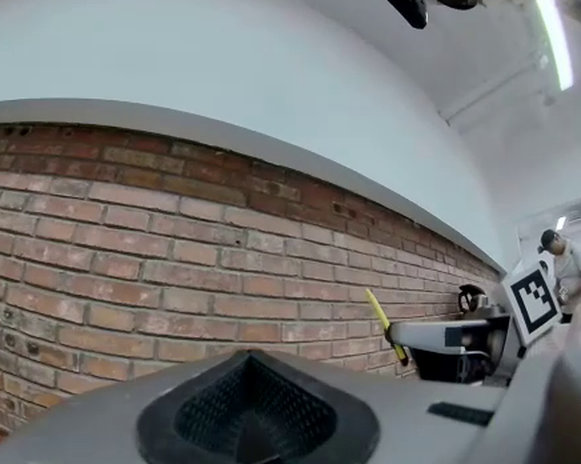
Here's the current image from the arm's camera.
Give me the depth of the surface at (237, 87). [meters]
About 0.472 meters from the camera.

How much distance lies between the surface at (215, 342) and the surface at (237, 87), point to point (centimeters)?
It's about 66.2 centimeters.

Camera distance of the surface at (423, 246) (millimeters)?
The depth is 997 millimeters.

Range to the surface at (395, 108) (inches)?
Roughly 36.6 inches.

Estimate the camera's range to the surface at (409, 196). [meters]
Roughly 0.748 meters from the viewpoint.

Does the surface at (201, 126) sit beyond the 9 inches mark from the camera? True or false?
true

